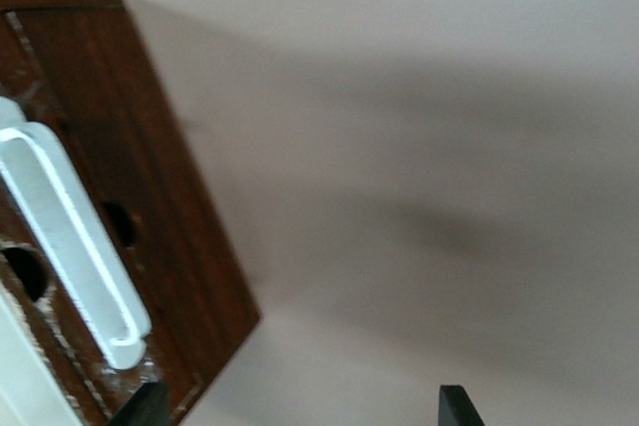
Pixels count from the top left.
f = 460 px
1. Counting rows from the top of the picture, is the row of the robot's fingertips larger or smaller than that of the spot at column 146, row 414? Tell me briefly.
The row number is smaller for the robot's fingertips.
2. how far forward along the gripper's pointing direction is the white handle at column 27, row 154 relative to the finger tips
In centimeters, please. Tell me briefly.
Approximately 14.7 centimeters.
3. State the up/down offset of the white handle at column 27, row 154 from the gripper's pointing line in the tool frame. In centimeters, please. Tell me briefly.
7.2 centimeters up.
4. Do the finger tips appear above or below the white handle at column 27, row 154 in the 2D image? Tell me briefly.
In the 2D image, the finger tips are below the white handle at column 27, row 154.
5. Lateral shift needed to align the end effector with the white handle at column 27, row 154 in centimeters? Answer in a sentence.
It comes to 18.4 centimeters to the left.
